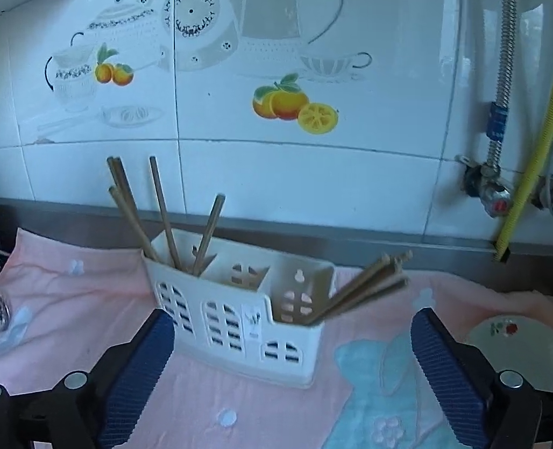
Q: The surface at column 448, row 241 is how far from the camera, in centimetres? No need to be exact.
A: 41 cm
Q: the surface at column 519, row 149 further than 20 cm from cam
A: Yes
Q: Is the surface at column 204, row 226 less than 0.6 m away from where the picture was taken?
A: Yes
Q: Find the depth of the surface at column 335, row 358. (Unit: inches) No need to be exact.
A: 15 in
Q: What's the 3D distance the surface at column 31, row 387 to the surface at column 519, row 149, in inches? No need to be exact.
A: 27 in
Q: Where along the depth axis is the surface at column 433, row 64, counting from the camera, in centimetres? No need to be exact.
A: 31 cm
